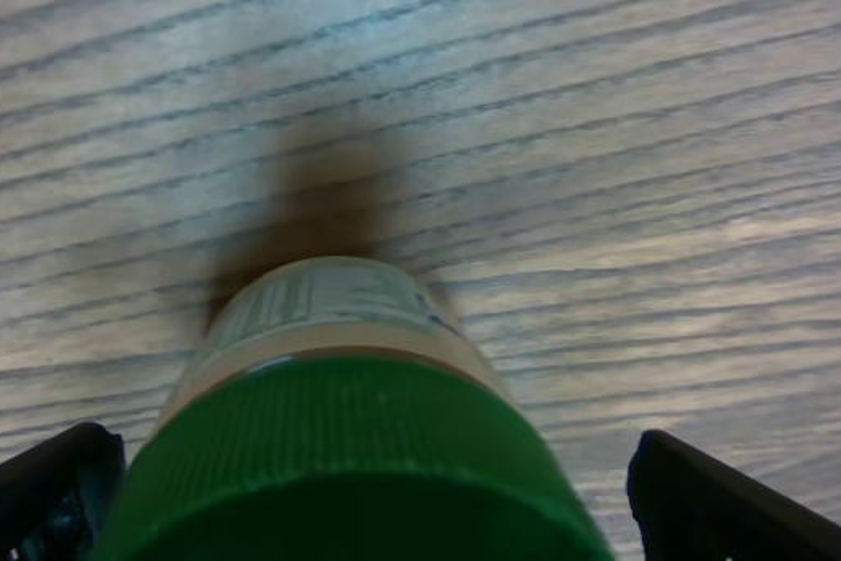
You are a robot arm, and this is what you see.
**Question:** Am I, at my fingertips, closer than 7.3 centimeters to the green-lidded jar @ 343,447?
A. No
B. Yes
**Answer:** B

